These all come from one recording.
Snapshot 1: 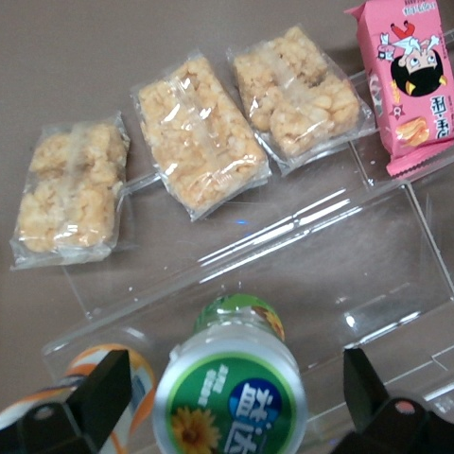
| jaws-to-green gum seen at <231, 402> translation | 1mm to the left; 3mm down; 30mm back |
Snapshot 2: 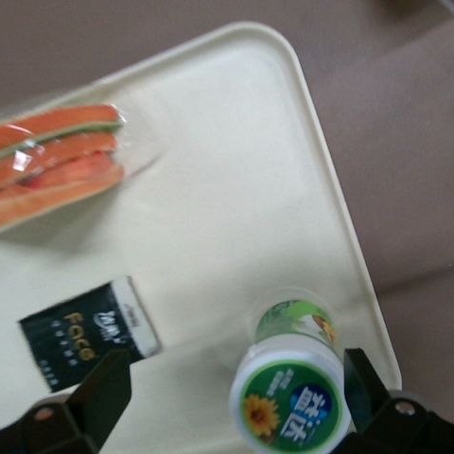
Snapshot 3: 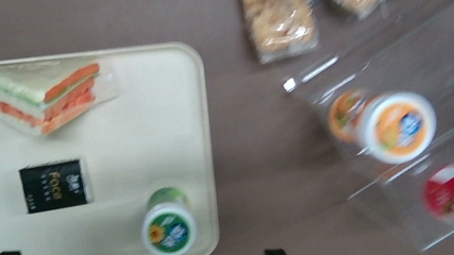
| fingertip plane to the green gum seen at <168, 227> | 252mm |
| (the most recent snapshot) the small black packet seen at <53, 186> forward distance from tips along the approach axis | 313mm |
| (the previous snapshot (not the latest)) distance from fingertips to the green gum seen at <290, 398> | 29mm |
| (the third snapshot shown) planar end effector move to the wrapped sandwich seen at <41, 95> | 116mm to the left; 40mm up |
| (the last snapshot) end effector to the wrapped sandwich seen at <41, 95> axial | 242mm |
